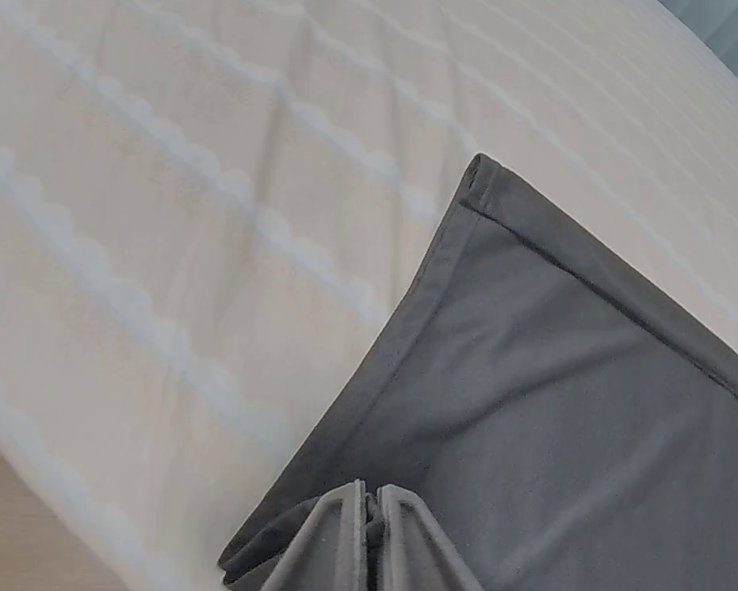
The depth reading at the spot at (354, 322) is 20.3 cm.
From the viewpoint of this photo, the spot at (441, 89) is 29.7 cm away.
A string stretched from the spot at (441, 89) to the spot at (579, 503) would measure 29.8 cm.
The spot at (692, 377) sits 25.8 cm from the camera.
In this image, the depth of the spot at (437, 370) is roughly 20.0 cm.
